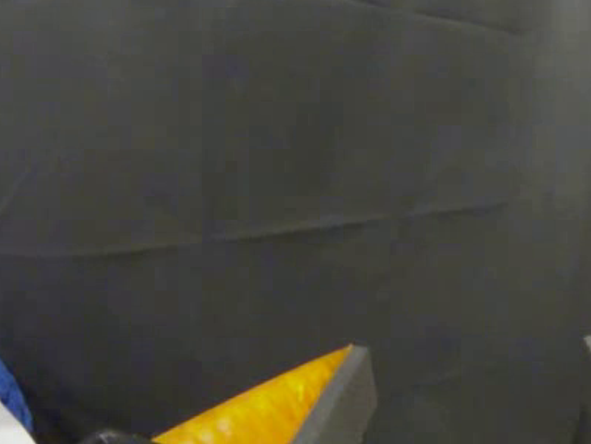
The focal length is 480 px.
Give the 3D distance separating the spot at pixel (364, 182) and the spot at pixel (267, 399). Use a full sentence. -> A string stretched from the spot at pixel (364, 182) to the spot at pixel (267, 399) would measure 69.5 cm.
From where this photo was taken, how far away is the spot at pixel (364, 182)? Use a full sentence. -> The depth of the spot at pixel (364, 182) is 79.7 cm.
Would you say the spot at pixel (464, 22) sits under 200 cm away from the camera? Answer yes or no. -> yes
Need the camera-distance difference: the spot at pixel (506, 297) minus the spot at pixel (408, 115). Use a full sentence. -> The distance from the camera to the spot at pixel (506, 297) exceeds that to the spot at pixel (408, 115) by 14.3 cm.
